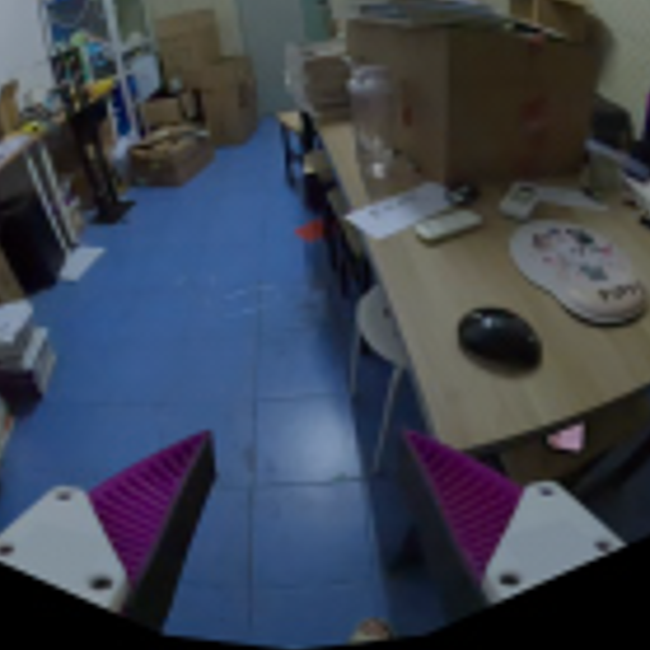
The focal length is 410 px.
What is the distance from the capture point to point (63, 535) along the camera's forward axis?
78mm

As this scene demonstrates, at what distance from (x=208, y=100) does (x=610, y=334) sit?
3.27 meters

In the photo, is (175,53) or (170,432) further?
(175,53)

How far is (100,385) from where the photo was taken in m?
1.37

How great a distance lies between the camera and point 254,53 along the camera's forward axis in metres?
3.17

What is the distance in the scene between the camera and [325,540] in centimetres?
98.5

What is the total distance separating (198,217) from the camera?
223.6 cm

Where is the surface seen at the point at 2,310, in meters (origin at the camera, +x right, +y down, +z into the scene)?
(-1.233, -0.015, 1.211)

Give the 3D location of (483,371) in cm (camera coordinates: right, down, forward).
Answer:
(17.5, 5.4, 42.6)

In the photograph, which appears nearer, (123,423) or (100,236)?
(123,423)

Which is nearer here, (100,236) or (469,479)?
(469,479)

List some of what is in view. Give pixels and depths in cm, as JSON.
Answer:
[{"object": "dark mouse", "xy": [498, 339], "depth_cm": 42.4}, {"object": "blue floor", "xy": [194, 343], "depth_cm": 152.5}]

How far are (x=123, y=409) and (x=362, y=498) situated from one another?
0.86 meters

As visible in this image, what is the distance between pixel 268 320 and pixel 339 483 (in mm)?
730

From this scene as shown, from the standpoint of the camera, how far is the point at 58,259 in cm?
191.0

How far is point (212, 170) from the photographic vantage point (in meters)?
2.72

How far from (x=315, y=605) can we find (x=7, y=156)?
7.065 ft

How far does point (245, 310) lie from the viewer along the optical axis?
1639mm
